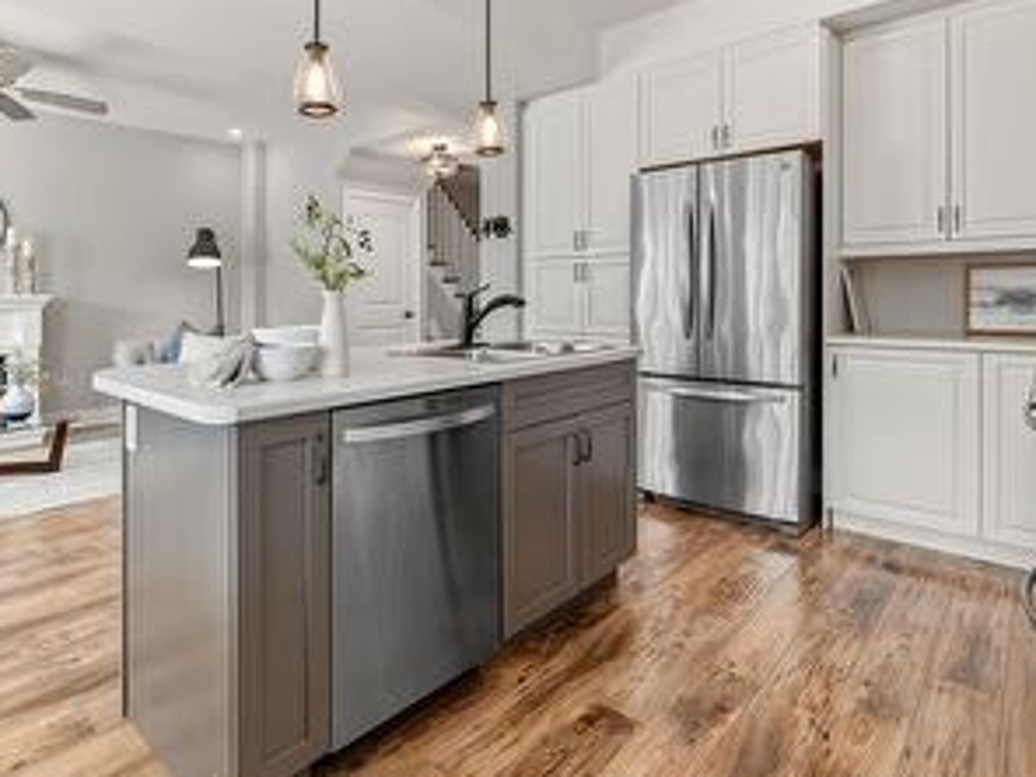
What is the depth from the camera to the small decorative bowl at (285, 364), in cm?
172.0
